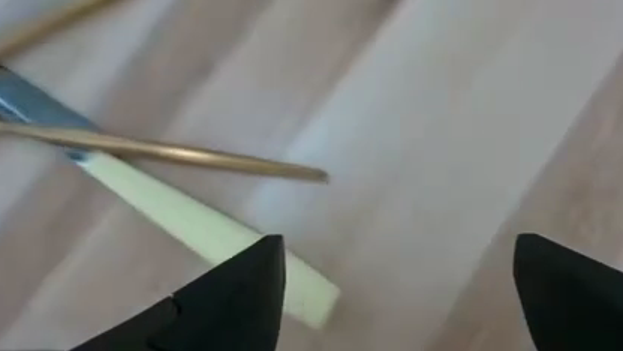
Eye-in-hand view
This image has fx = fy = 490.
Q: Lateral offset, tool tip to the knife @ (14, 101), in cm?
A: Left 14.9 centimetres.
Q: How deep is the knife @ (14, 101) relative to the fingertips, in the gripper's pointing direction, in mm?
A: Approximately 95 millimetres.
